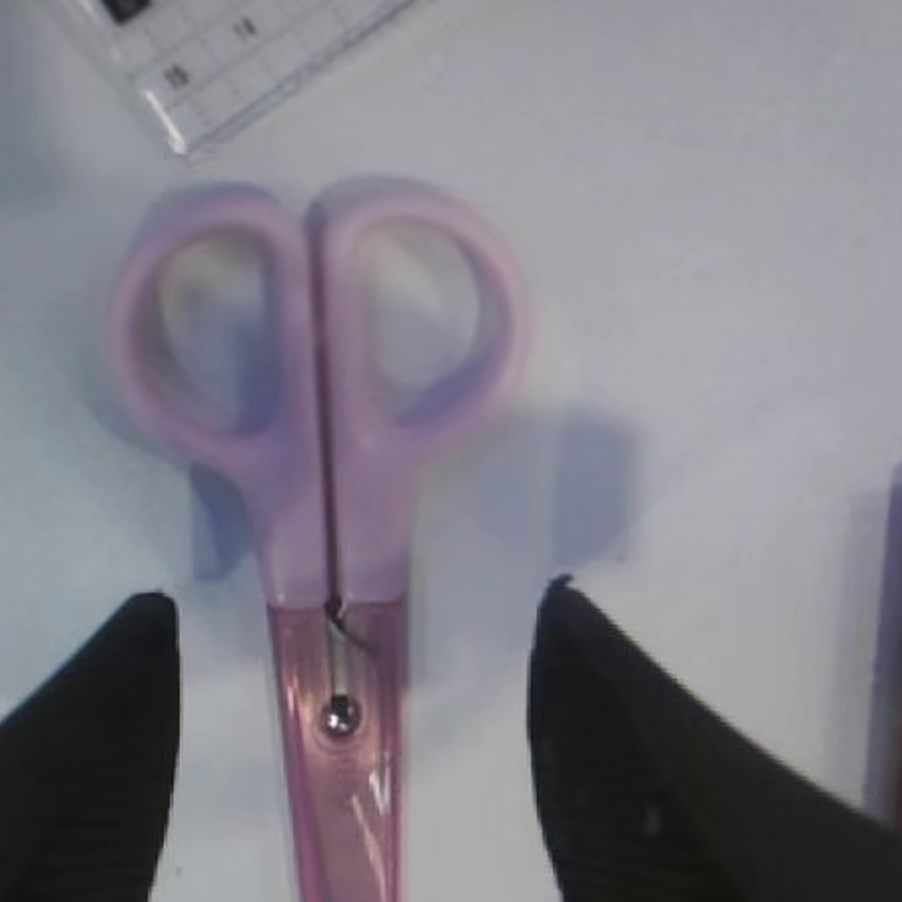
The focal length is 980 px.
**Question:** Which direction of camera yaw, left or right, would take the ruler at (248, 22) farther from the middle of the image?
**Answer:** Right.

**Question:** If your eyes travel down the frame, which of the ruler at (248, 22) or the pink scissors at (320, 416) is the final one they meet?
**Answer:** The pink scissors.

